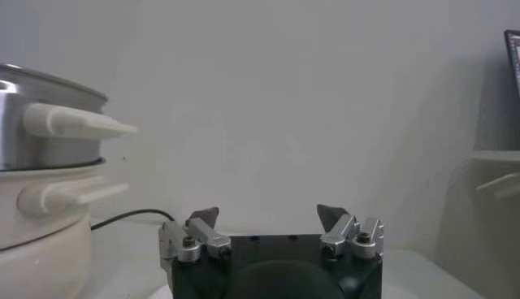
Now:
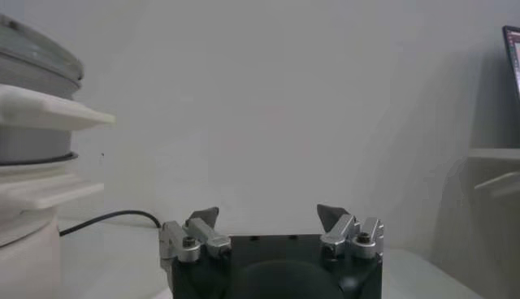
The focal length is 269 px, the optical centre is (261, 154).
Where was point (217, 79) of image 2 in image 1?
[226, 87]
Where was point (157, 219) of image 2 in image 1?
[172, 217]
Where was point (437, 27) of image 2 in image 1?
[438, 33]
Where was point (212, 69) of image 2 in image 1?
[222, 78]
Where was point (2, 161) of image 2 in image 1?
[50, 165]
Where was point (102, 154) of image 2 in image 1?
[122, 158]
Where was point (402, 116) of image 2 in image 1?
[404, 120]
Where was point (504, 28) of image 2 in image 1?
[506, 32]
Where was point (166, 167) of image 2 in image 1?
[179, 170]
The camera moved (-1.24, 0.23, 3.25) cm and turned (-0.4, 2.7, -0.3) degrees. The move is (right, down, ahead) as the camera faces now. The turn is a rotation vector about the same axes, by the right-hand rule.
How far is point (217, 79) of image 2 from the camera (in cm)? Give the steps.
Match in image 1: (226, 87)
Lens distortion: small
Corrected for the turn = (226, 87) rotated by (0.4, -2.7, 0.3) degrees = (213, 84)
Shift in y = 84 - 79 = 5 px, too small to triangulate
Estimated depth ≈ 49.8 cm
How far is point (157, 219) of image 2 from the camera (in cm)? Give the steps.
Match in image 1: (172, 217)
Lens distortion: small
Corrected for the turn = (172, 217) rotated by (0.4, -2.7, 0.3) degrees = (158, 216)
Shift in y = 216 - 219 = -3 px, too small to triangulate
Estimated depth ≈ 50.6 cm
